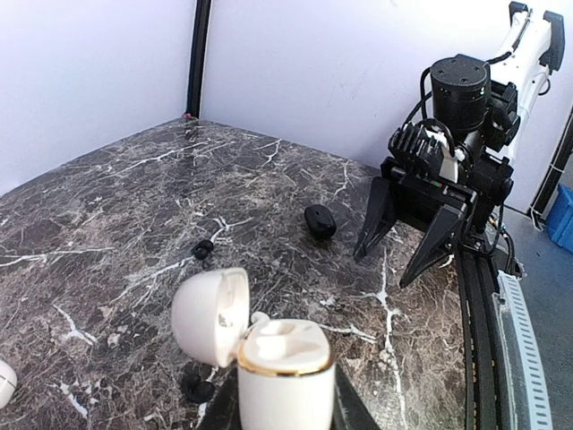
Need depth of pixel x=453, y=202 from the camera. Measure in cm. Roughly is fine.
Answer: 24 centimetres
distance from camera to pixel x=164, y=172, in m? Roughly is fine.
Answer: 0.51 metres
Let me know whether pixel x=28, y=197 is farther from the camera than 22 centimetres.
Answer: yes
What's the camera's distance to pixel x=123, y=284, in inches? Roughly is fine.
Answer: 12 inches
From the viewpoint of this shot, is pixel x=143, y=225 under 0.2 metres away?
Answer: no
